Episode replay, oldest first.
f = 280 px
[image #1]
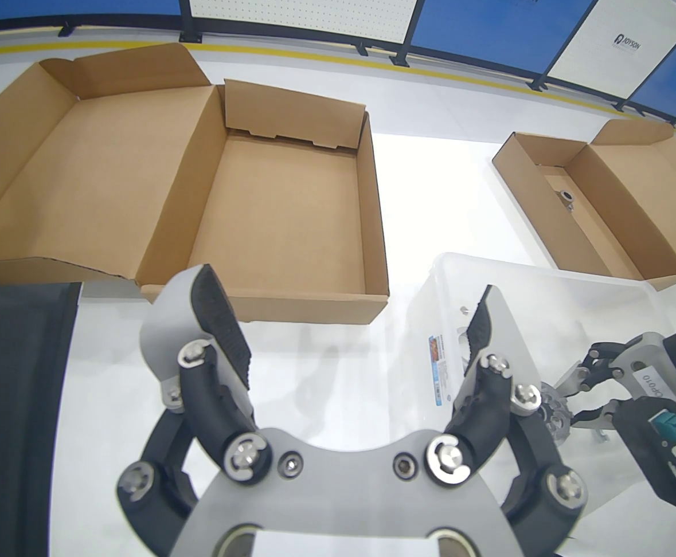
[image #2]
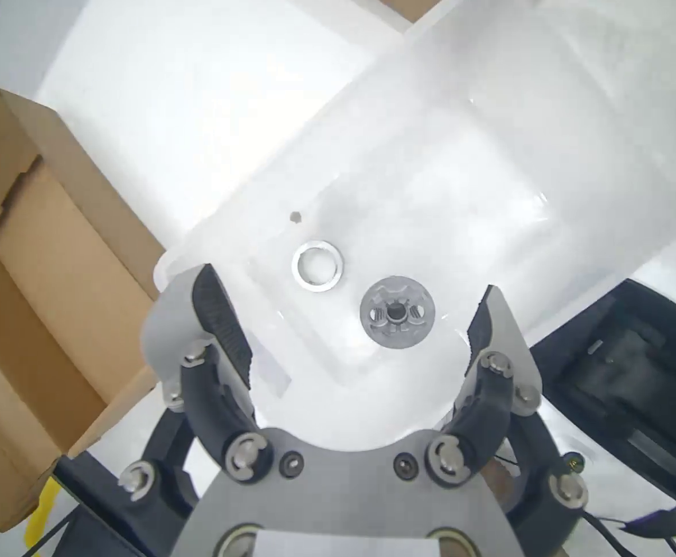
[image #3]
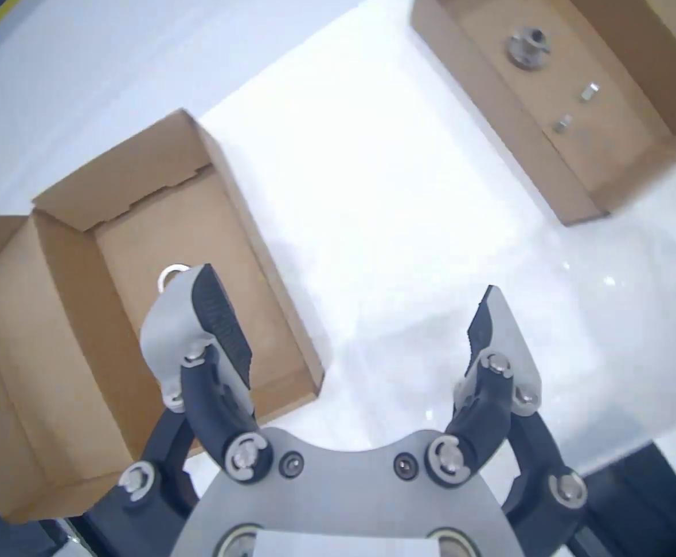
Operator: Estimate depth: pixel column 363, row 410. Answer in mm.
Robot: Somewhere near 333 millimeters.
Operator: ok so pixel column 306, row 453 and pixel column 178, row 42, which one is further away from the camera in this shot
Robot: I'd go with pixel column 178, row 42.
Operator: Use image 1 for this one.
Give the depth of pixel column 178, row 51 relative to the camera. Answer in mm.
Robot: Depth: 333 millimeters.
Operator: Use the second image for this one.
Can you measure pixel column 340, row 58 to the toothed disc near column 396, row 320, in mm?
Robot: Close to 235 millimeters.
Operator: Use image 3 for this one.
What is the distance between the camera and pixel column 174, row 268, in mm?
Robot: It's 338 millimeters away.
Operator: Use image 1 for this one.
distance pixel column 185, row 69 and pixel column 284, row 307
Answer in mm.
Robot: They're about 360 millimeters apart.
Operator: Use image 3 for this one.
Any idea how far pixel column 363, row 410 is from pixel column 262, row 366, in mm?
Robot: approx 134 millimeters
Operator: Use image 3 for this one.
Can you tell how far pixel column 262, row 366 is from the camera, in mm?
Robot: Depth: 336 millimeters.
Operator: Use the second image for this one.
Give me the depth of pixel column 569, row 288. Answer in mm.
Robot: Depth: 245 millimeters.
